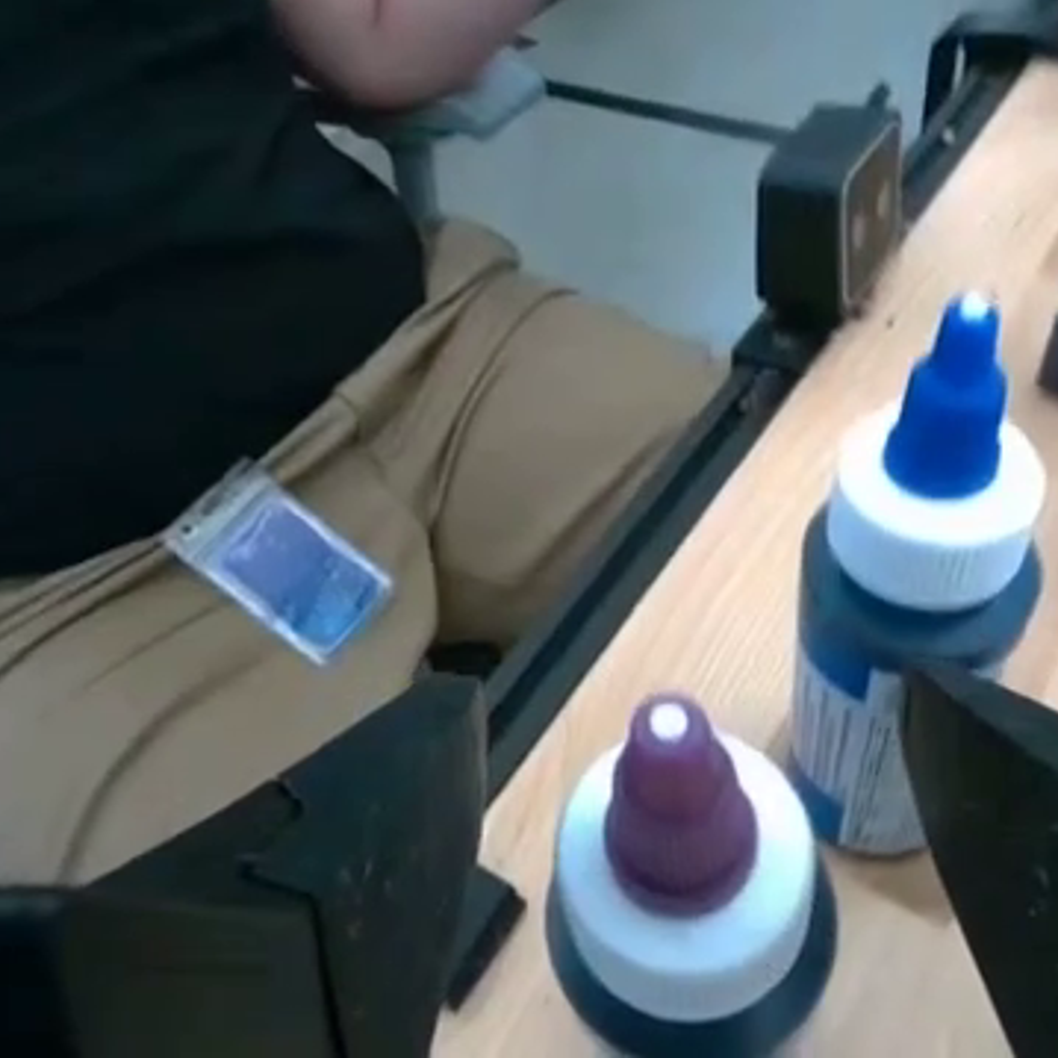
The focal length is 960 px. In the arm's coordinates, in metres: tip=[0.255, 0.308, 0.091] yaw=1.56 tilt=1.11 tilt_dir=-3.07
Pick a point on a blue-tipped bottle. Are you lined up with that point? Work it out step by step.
Blue-tipped bottle: pixel (918, 587)
Going straight down, the gripper lands at: (740, 972)
Gap right in the image ≈ 0.030 m
Gap up in the image ≈ 0.020 m
Image right, in the arm's axes = (cos(yaw), sin(yaw)) = (cos(1.56), sin(1.56)) = (0.011, 1.000)
Image up, in the arm's axes = (-sin(yaw), cos(yaw)) = (-1.000, 0.011)
Move = gap right × image right + gap up × image up = 0.030 × (0.011, 1.000) + 0.020 × (-1.000, 0.011) = (-0.020, 0.030) m
Target = tip + move = (0.255, 0.308) + (-0.020, 0.030) = (0.235, 0.338) m
Length of the move = √((-0.020)² + 0.030²) = 0.036 m
Lined up (within 0.02 m)? 0.036 ≥ 0.02, so no
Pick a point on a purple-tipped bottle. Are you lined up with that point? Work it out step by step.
Purple-tipped bottle: pixel (673, 882)
Going straight down, the gripper lands at: (740, 972)
Gap right in the image ≈ -0.004 m
Gap up in the image ≈ -0.024 m (measured parallel to the ground, though from here the point appears above the landing spot)
Image right, in the arm's axes = (cos(yaw), sin(yaw)) = (cos(1.56), sin(1.56)) = (0.011, 1.000)
Image up, in the arm's axes = (-sin(yaw), cos(yaw)) = (-1.000, 0.011)
Move = gap right × image right + gap up × image up = -0.004 × (0.011, 1.000) + (-0.024) × (-1.000, 0.011) = (0.024, -0.004) m
Target = tip + move = (0.255, 0.308) + (0.024, -0.004) = (0.279, 0.304) m
Length of the move = √(0.024² + (-0.004)²) = 0.024 m
Lined up (within 0.02 m)? 0.024 ≥ 0.02, so no
